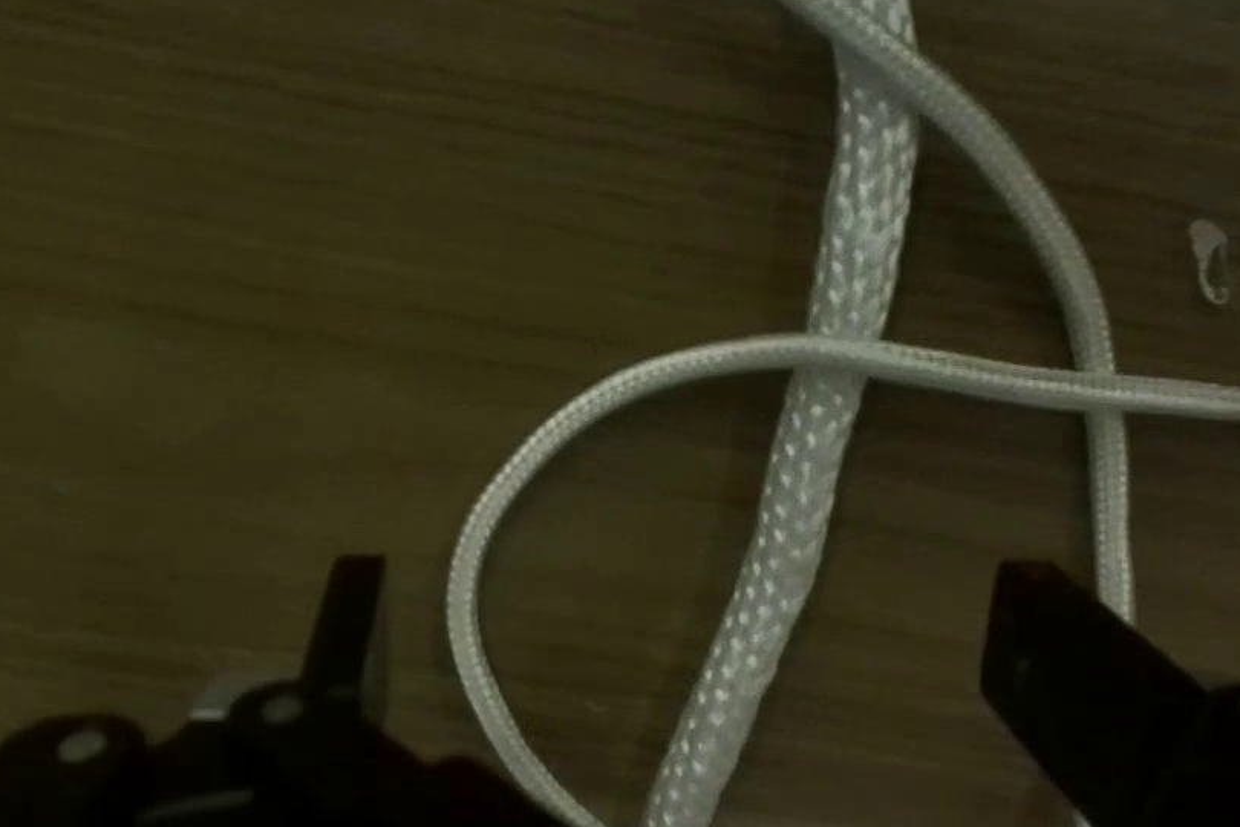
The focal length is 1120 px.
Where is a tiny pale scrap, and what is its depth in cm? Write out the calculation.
Position in the image: (1210, 261)
Opposite edges: (1204, 219), (1221, 308)
Size in the image = √((1221 - 1204)² + (308 - 219)²) = 91 px
Physical size ≈ 1.7 cm
Depth = focal length × physical size / size in the image = 1120 × 1.7 / 91 = 20.9 cm
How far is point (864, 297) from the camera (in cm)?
20.0
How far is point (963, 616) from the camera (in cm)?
22.8
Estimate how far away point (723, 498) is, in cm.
22.1
